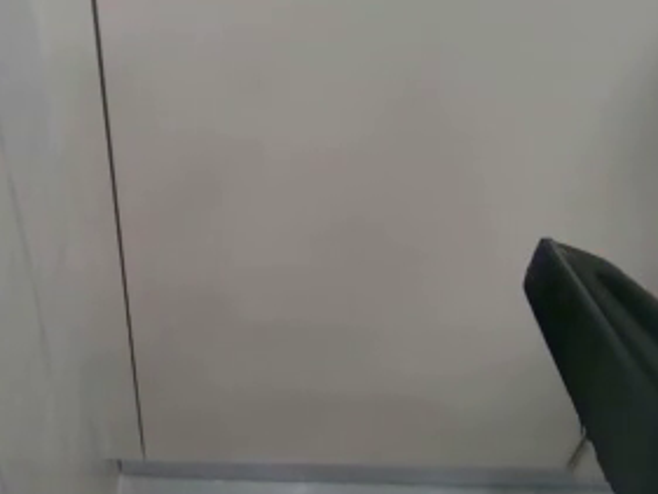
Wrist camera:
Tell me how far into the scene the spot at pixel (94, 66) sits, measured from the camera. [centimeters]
47.4 centimeters
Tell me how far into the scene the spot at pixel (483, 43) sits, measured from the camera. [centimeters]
50.4 centimeters
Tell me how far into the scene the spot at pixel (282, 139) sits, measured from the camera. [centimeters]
52.8 centimeters
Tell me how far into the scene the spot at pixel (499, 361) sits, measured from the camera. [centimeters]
69.9 centimeters
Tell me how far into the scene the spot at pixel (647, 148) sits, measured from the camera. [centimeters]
57.1 centimeters
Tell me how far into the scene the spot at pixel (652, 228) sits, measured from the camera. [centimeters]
61.6 centimeters
